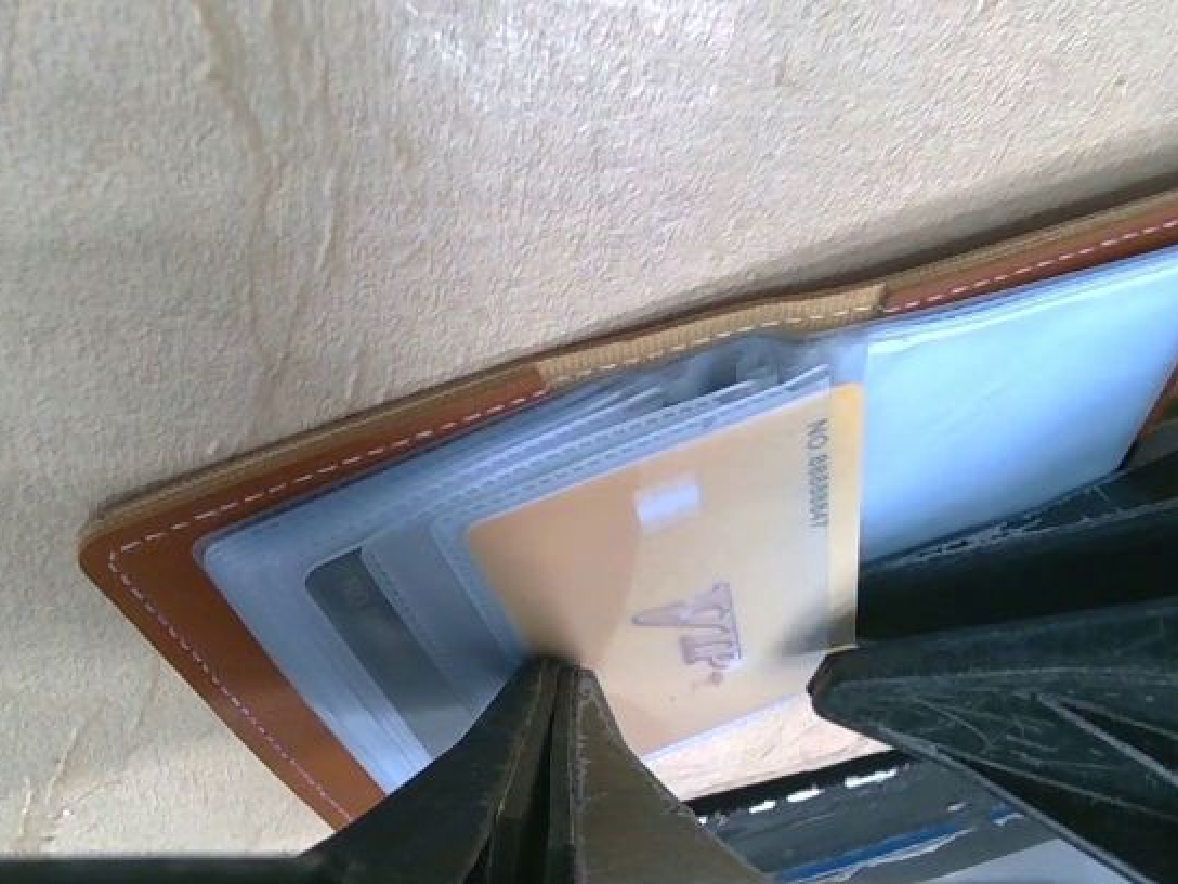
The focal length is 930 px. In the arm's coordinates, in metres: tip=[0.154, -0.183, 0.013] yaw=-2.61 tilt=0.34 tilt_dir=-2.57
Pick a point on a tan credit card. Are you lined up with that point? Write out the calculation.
Tan credit card: at (670, 573)
Spot straight below the gripper: (534, 623)
Offset right in the picture ~ 0.019 m
Offset up in the picture ~ 0.018 m
Picture right, in the arm's axes = (cos(yaw), sin(yaw)) = (cos(-2.61), sin(-2.61)) = (-0.862, -0.507)
Picture up, in the arm's axes = (-sin(yaw), cos(yaw)) = (0.507, -0.862)
Move = offset right * picture right + offset up * picture up = 0.019 * (-0.862, -0.507) + 0.018 * (0.507, -0.862) = (-0.007, -0.025) m
Target = tip + move = (0.154, -0.183) + (-0.007, -0.025) = (0.147, -0.208) m
Distance to move = sqrt((-0.007)**2 + (-0.025)**2) = 0.026 m
Lined up (within 0.02 m)? 0.026 >= 0.02, so no
